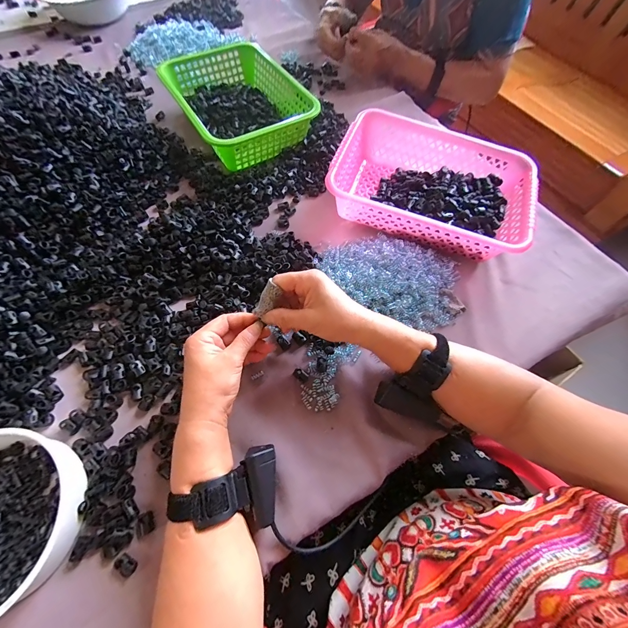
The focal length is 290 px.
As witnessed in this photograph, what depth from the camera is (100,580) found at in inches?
11.34

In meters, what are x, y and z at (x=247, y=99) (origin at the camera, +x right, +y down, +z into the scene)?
(-0.140, -0.452, 0.615)

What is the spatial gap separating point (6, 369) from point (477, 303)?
2.101ft

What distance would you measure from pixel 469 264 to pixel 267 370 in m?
0.359

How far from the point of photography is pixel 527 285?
467 millimetres

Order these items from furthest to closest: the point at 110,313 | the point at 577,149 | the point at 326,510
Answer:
the point at 577,149
the point at 110,313
the point at 326,510

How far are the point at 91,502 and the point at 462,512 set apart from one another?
0.395 metres

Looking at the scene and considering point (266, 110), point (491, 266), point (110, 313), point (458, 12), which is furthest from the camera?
point (458, 12)

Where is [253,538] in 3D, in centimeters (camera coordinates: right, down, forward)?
(-6.1, 22.7, 29.5)

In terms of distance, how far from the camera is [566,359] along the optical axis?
2.363ft

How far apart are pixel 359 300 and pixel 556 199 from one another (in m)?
1.127

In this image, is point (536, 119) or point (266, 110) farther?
point (536, 119)

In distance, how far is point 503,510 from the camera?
0.791 feet

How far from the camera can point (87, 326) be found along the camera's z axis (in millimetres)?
404

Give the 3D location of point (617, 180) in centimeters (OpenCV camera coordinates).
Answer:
(98.4, -43.4, 94.7)

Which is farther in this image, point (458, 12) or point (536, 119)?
point (536, 119)

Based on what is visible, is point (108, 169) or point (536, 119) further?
point (536, 119)

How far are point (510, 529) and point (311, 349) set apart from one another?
10.26 inches

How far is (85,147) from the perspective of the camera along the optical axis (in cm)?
49.2

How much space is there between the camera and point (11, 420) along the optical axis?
0.336m

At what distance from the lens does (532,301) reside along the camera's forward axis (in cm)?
45.6

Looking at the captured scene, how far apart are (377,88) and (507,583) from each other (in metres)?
0.935

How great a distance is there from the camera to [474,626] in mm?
205
